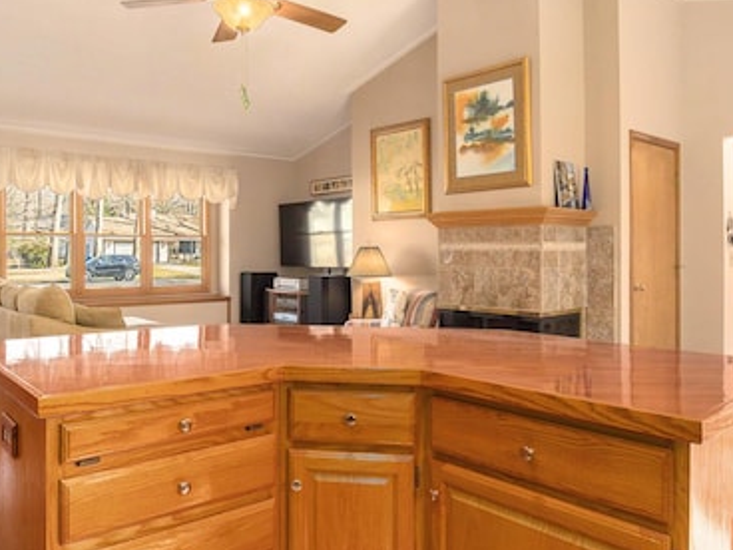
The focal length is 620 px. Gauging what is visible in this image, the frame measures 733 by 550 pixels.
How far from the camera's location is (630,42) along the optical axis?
4222mm

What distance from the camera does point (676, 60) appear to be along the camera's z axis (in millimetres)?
4709

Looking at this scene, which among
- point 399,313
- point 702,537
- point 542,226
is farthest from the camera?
point 399,313

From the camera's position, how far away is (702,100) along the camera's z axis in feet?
15.6

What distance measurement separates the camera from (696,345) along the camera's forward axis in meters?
4.85

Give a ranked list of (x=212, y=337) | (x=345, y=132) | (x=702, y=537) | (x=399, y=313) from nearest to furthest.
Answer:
(x=702, y=537)
(x=212, y=337)
(x=399, y=313)
(x=345, y=132)

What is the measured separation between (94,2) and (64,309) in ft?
6.85

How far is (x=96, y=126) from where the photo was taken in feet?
19.3

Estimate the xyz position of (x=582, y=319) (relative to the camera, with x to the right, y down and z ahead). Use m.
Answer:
(1.36, 0.28, 4.27)

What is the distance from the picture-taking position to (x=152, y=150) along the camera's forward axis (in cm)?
656

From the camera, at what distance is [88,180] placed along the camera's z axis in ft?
19.8

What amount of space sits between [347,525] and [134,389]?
0.66m

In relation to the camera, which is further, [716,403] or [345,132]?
[345,132]

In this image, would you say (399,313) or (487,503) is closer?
(487,503)

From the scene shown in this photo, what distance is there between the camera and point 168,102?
565 centimetres

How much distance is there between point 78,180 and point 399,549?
5577 millimetres

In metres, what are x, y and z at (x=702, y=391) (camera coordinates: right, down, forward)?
(0.67, 0.23, 1.39)

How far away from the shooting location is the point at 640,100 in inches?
170

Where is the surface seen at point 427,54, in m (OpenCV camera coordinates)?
(0.50, -1.91, 5.42)

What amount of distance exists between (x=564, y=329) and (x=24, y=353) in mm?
3284

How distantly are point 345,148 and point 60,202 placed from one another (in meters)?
3.22

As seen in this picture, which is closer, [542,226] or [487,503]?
[487,503]

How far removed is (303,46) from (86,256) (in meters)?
3.22
